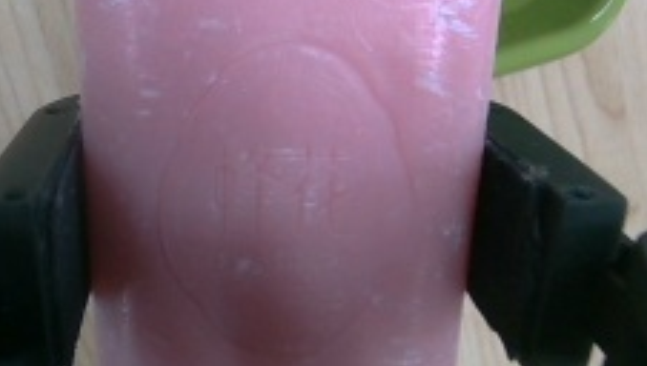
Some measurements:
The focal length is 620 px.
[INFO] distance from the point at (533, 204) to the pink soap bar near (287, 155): 1 inch
